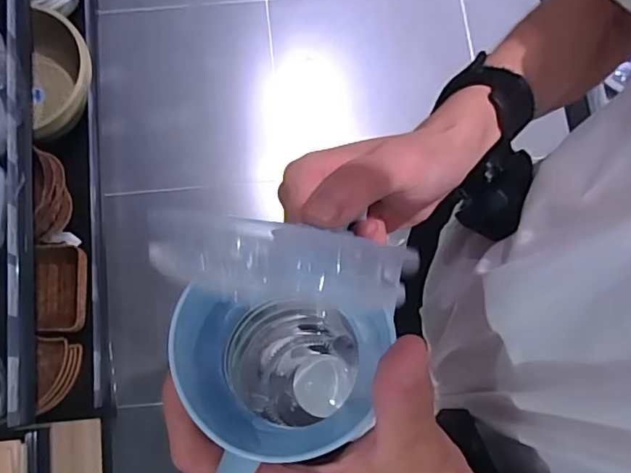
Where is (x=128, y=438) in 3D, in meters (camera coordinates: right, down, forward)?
(-0.475, 0.514, 1.205)

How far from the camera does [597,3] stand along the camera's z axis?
14.42 inches

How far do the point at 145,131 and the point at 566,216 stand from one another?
1439 millimetres

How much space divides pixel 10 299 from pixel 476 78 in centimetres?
87.2

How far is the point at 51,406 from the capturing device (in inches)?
41.37

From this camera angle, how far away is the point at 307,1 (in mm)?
1667

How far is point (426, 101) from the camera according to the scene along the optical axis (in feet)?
5.919

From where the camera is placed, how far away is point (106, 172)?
140.6 cm

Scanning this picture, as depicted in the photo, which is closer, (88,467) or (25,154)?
(25,154)

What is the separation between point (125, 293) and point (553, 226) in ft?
4.183

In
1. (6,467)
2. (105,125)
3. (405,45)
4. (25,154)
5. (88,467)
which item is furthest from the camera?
(405,45)

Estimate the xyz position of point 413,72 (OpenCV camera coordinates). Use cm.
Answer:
(30.4, -53.0, 179.1)

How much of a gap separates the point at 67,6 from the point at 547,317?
144.3cm

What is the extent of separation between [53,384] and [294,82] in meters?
1.189

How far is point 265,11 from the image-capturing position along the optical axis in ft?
5.377

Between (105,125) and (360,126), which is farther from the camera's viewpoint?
(360,126)

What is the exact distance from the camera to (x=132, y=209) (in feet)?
4.681

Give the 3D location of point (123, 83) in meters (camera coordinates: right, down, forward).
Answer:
(-0.576, -0.453, 1.491)

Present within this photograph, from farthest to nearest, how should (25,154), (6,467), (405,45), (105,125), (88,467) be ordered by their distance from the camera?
(405,45) → (105,125) → (88,467) → (25,154) → (6,467)

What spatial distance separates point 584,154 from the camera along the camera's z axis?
278mm

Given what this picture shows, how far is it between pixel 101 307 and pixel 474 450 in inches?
43.82

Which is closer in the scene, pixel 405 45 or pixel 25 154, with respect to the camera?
pixel 25 154

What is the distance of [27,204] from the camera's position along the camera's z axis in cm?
95.4
